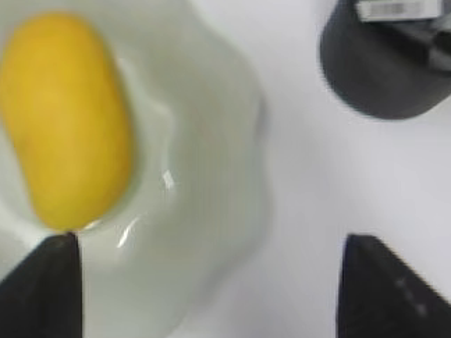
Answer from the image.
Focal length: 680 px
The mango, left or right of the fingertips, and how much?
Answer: left: 69 mm
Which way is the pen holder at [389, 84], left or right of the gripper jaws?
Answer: right
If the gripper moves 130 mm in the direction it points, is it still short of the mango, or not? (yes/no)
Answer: yes
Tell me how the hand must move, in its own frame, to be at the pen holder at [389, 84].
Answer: right: 92 mm, down: 36 mm, forward: 215 mm
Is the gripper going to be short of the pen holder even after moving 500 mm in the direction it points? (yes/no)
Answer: no
